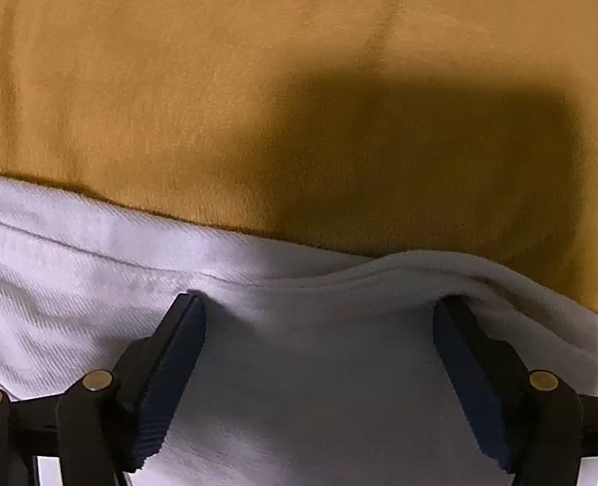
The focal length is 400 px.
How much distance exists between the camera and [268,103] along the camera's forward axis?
0.118 metres

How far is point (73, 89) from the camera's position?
122 millimetres

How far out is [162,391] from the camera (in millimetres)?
84

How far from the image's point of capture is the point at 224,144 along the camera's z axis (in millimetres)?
119

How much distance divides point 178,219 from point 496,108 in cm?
10.9

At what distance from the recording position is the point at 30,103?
0.123m

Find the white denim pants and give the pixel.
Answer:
[5, 291]

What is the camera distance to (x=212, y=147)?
0.119 m

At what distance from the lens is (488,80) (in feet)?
0.386

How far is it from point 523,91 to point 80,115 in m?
0.155

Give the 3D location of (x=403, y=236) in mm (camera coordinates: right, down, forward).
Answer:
(31, -2, 117)

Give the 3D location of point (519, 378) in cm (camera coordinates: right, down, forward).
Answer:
(4.6, 3.0, 7.4)

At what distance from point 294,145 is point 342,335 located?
0.059 m

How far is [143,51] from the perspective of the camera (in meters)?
0.120

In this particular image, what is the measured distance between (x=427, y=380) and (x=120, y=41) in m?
0.155
